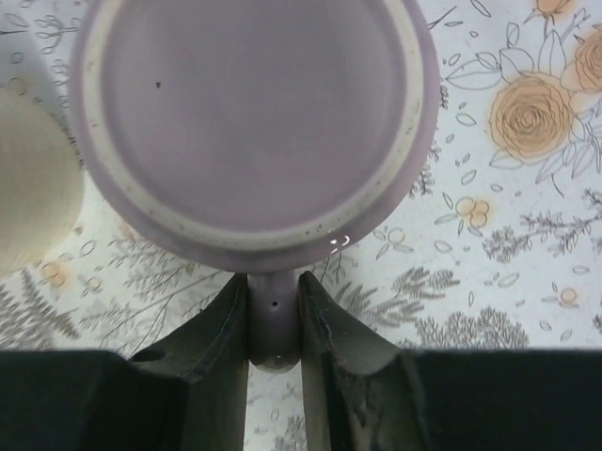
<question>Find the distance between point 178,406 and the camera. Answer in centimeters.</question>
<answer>Approximately 5.1cm.</answer>
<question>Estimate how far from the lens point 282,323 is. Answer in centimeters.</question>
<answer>12.9cm.</answer>
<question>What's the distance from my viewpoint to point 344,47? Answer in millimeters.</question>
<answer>Roughly 116mm from the viewpoint.</answer>
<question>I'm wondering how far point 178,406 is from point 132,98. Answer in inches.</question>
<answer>Somewhere around 3.7in.</answer>
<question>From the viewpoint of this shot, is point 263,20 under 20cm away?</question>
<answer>Yes</answer>
